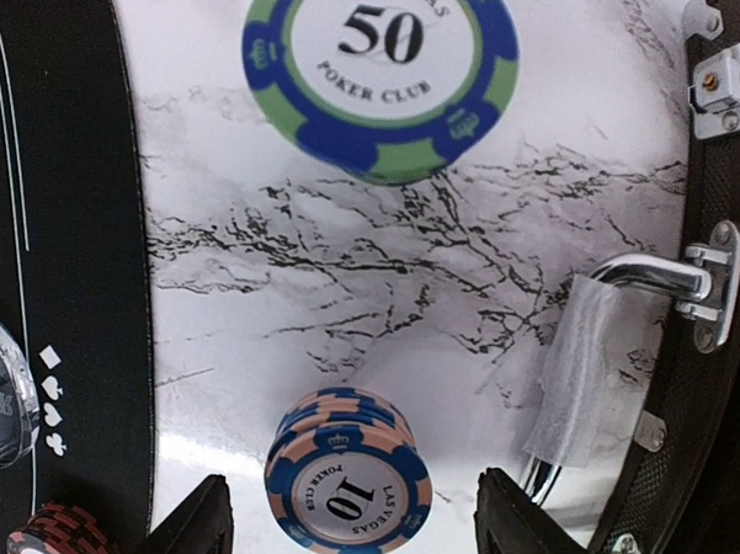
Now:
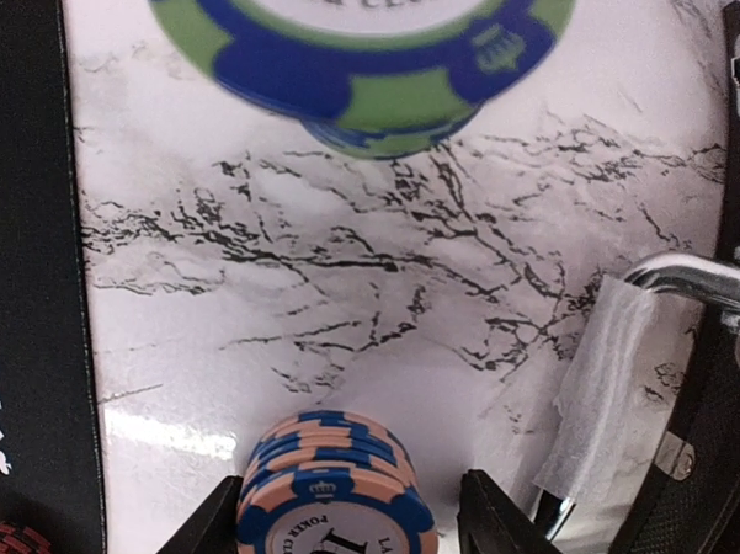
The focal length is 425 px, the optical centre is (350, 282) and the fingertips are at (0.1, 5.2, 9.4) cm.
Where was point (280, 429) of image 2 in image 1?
[303, 402]
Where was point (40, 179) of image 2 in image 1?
[109, 197]
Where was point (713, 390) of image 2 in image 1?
[679, 371]
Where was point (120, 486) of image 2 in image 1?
[169, 461]
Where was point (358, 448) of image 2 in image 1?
[364, 413]
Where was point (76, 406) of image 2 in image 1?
[136, 389]
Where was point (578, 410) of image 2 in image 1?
[556, 385]
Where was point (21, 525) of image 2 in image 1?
[70, 503]
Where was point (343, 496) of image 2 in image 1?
[354, 447]
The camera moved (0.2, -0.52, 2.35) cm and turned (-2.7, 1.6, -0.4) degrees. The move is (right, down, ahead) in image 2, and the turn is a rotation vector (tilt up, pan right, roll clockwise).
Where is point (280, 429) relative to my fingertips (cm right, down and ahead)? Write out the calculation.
In image 1: (303, 402)
Lens distortion: small
Without the rotation = (303, 402) rotated by (2.7, -1.6, 0.4) degrees = (291, 381)
Parallax in y = 381 − 429 = -48 px
Pixels from centre = 381 − 282 = 99 px
Depth = (focal length × move down − pixels from centre × move ahead) ÷ parallax = (425 × (-0.52) − 99 × 2.35) ÷ (-48) = (-221 − 232.65) ÷ (-48) = -453.65 ÷ (-48) = 9.5 cm
Right of the camera = (x − centre x) × depth ÷ focal length = (280 − 350) × 9.5 ÷ 425 = -1.6 cm
Down from the camera = (y − centre y) × depth ÷ focal length = (429 − 282) × 9.5 ÷ 425 = 3.3 cm
From the fingertips = (right, down, depth) − fingertips = (-1.6, 3.3, 9.5) − (0.1, 5.2, 9.4) = (-1.7, -1.9, 0.1) cm
Between the fingers? maybe
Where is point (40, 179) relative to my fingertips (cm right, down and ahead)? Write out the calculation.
In image 1: (109, 197)
Lens distortion: too large to triangulate
Depth by eye ≈ 8.0 cm
Right of the camera ≈ -7.4 cm
Down from the camera ≈ -2.4 cm
From the fingertips = (right, down, depth) − fingertips = (-7.4, -2.4, 8.0) − (0.1, 5.2, 9.4) = (-7.5, -7.6, -1.4) cm
Between the fingers? no
